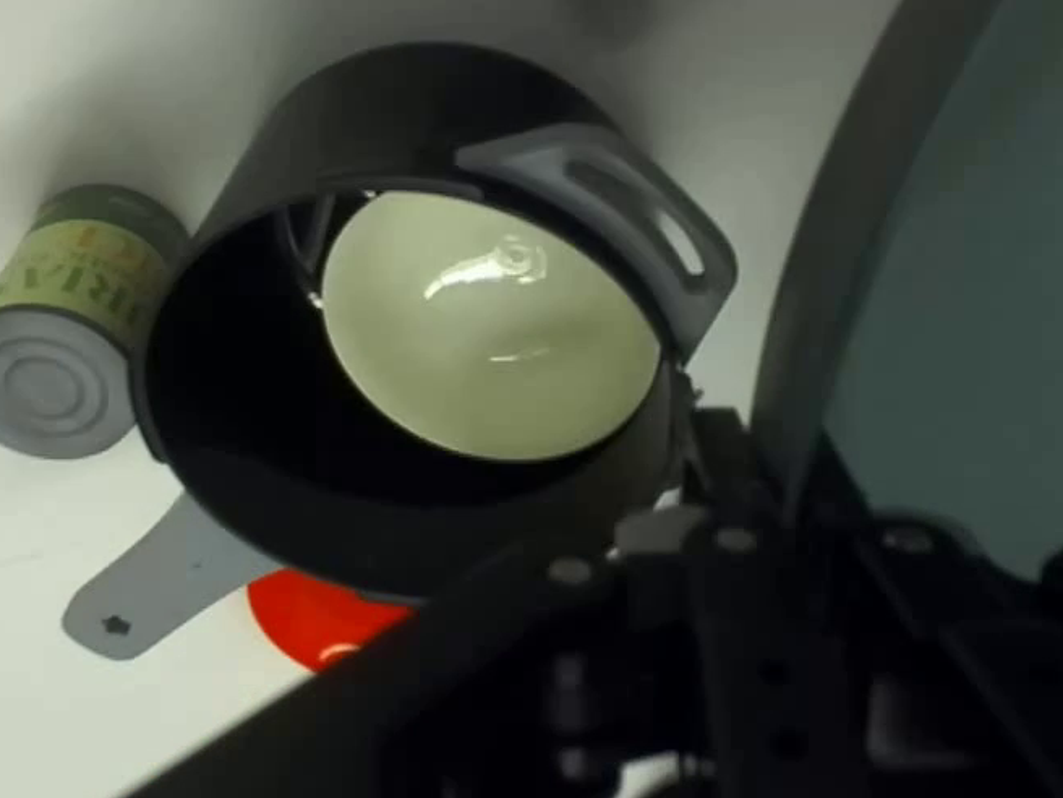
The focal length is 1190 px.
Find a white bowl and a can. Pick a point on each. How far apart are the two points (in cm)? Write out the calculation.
White bowl: pixel (493, 318), depth ≈ 30.4 cm
Can: pixel (47, 383), depth ≈ 27.1 cm
Offset across the image ≈ 10.2 cm
Depth offset = 30.4 − 27.1 = 3.3 cm
Straight-line distance = √(offset across the image² + depth offset²) = √(10.2² + 3.3²) = 10.7 cm
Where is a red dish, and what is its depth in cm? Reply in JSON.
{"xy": [313, 618], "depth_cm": 38.2}
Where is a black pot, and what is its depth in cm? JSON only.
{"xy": [412, 106], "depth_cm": 24.5}
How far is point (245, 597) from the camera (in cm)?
39.7
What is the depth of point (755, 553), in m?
0.125
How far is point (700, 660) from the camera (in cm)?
10.0
